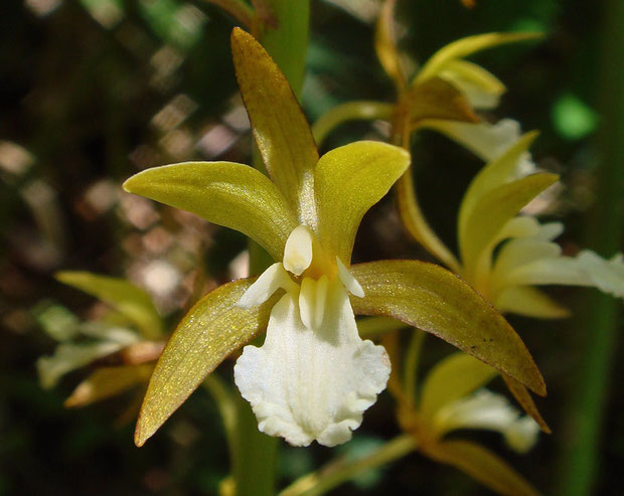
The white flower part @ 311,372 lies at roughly 8 cm from the camera.
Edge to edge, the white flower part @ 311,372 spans 1 cm.
